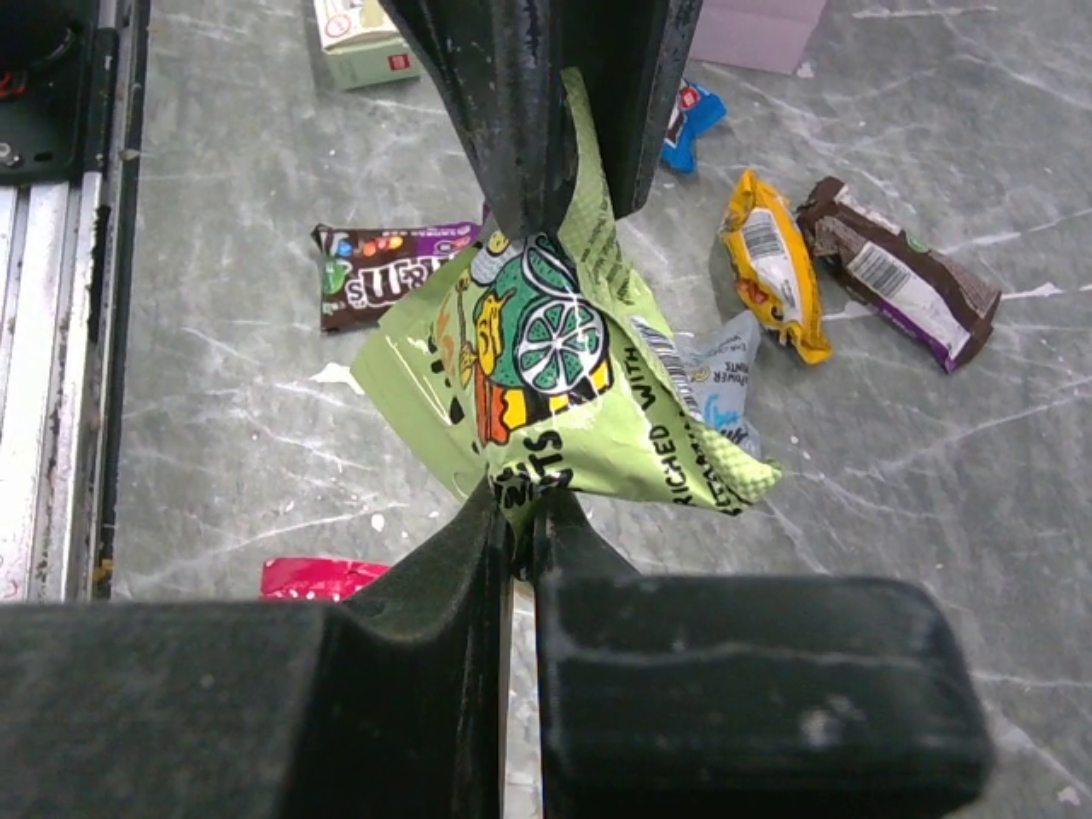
the yellow snack @ 760,234 aperture needed ... 39mm.
